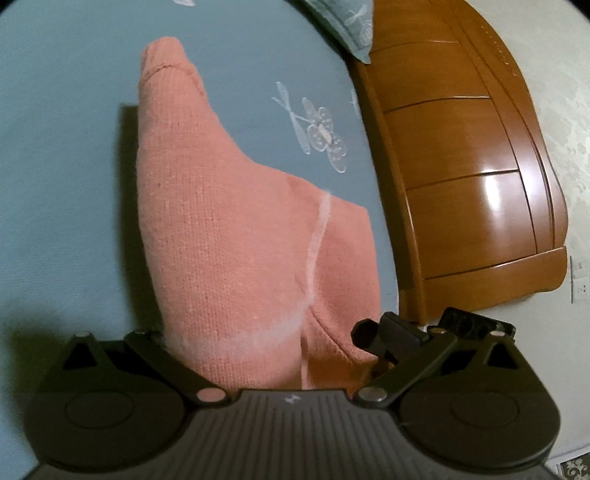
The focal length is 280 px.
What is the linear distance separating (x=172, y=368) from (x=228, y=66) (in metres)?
0.36

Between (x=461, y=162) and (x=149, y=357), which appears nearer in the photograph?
(x=149, y=357)

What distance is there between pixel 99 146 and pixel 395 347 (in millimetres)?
232

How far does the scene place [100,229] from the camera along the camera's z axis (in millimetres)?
154

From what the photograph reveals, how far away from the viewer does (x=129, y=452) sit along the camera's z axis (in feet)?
0.12

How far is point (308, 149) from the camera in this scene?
1.453ft

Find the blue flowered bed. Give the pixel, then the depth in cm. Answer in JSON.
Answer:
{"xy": [67, 154], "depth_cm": 13.6}

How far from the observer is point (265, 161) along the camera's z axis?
0.33 m

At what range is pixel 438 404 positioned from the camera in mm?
52

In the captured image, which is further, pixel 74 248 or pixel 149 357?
pixel 74 248

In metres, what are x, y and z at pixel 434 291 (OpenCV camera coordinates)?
(0.389, 0.111, 0.675)

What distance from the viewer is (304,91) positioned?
47.7 cm

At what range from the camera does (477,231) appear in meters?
0.63

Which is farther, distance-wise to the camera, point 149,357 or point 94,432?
point 149,357

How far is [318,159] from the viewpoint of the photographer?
0.47 meters

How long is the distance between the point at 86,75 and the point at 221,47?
0.21 meters

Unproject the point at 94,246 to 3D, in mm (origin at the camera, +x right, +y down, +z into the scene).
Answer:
(-133, -3, 149)

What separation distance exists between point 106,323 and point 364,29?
974 mm
